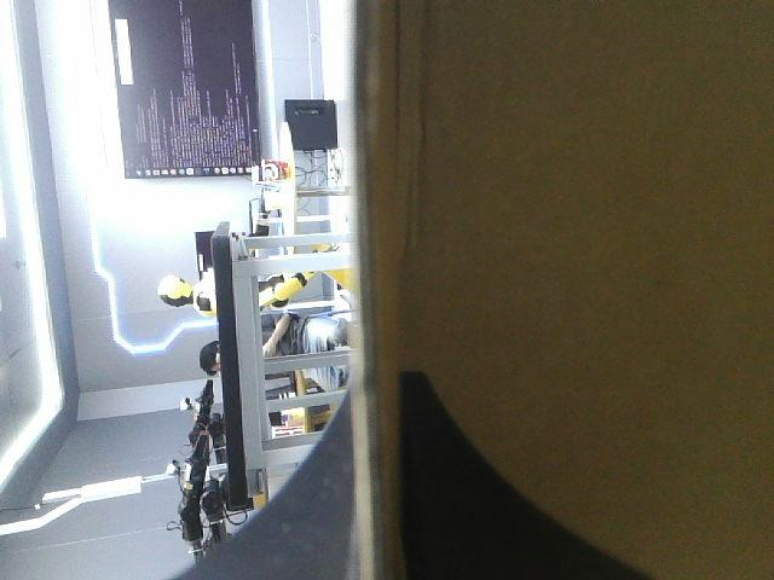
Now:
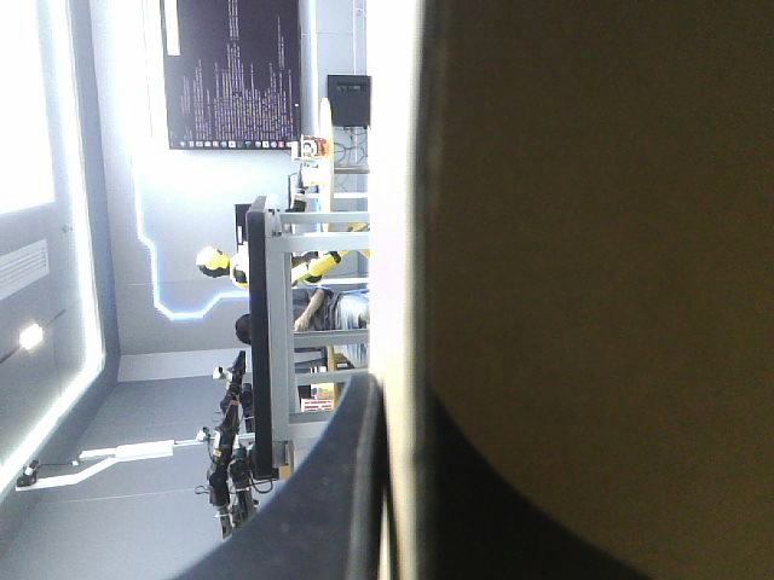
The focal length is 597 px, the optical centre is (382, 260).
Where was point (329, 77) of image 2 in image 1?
[287, 102]
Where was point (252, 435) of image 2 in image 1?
[223, 466]
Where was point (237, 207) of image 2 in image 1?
[198, 235]
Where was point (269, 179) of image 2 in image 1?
[229, 206]
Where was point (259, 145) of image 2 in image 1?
[218, 172]
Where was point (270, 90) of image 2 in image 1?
[227, 116]
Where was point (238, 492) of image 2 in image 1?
[212, 525]
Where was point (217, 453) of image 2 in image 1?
[188, 486]
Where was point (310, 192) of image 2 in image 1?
[272, 216]
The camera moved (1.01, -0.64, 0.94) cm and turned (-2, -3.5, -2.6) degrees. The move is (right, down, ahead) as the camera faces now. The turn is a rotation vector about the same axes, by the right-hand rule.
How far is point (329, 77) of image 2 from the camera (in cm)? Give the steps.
Match in image 1: (287, 102)
Lens distortion: small
With the camera's turn undone = (287, 102) rotated by (2, 3.5, 2.6) degrees = (331, 77)
Disparity in x = 331 - 329 = 2 px, too small to triangulate
Depth ≈ 556.6 cm
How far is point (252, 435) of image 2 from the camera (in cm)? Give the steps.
Match in image 1: (223, 466)
Lens distortion: small
With the camera's turn undone = (223, 466) rotated by (2, 3.5, 2.6) degrees = (255, 434)
Disparity in x = 255 - 252 = 3 px, too small to triangulate
Depth ≈ 196.9 cm
